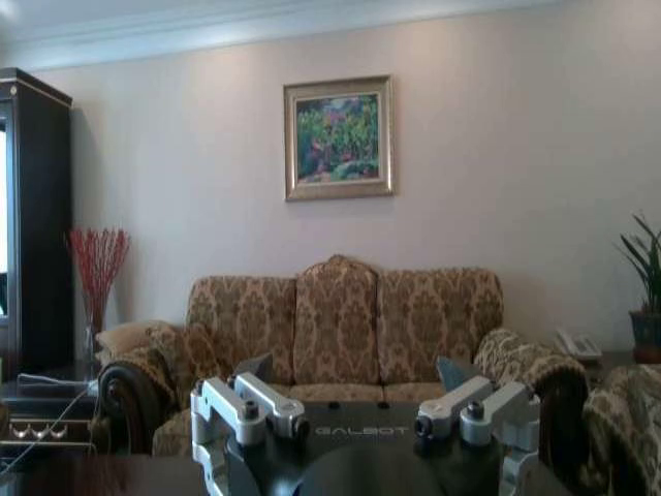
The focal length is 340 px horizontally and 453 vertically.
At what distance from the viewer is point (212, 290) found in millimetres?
2254

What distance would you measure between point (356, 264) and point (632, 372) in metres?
1.492

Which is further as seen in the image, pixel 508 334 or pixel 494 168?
pixel 494 168

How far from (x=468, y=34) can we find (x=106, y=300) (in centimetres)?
303.9

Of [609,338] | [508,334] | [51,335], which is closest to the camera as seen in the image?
[508,334]

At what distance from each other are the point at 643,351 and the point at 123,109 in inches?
151.09

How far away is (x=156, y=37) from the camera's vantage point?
2.649 meters

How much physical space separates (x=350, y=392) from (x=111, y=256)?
6.661ft

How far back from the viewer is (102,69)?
2732 mm

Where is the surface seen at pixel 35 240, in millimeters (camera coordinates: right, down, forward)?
(-2152, -69, 2410)

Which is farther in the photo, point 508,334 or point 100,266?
point 100,266

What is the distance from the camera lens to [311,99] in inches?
97.46

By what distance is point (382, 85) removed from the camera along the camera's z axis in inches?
94.92

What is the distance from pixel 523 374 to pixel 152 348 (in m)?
1.834

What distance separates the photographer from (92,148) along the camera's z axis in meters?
2.724

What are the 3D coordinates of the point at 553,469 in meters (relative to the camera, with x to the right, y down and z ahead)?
(0.904, 0.669, 1.374)

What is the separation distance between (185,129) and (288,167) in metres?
0.872

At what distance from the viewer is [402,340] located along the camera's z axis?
202.1cm

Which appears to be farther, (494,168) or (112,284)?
(112,284)

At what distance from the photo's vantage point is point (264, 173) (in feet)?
8.291

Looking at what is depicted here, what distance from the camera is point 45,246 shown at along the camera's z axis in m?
2.480

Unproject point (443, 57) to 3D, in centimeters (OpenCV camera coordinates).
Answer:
(77.9, -104.2, 237.9)

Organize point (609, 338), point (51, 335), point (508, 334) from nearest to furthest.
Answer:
point (508, 334), point (609, 338), point (51, 335)
